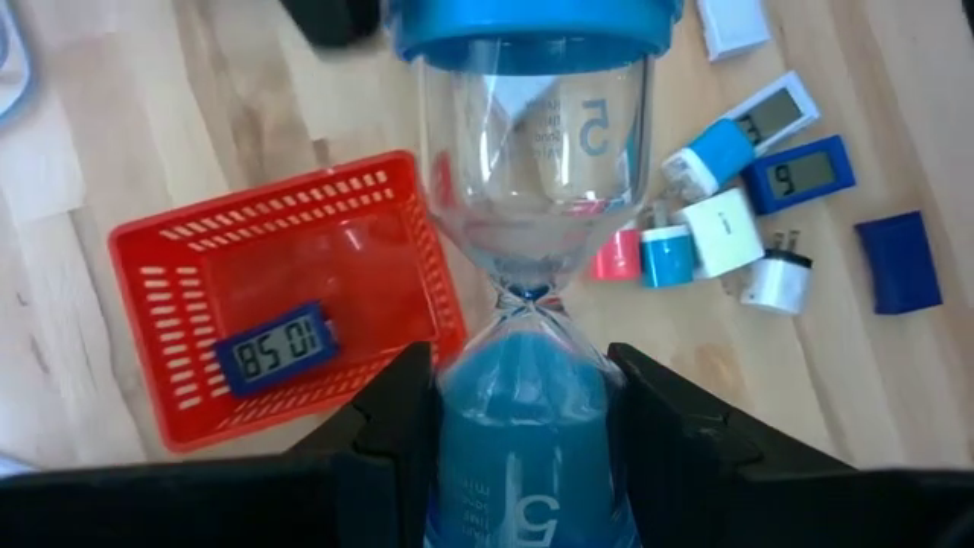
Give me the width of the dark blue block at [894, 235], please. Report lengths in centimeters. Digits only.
3.7
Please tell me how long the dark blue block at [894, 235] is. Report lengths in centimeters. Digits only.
6.1
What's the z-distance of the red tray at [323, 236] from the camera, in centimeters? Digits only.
29.3
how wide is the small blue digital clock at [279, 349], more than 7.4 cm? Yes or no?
No.
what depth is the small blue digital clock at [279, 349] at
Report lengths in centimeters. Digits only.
27.6
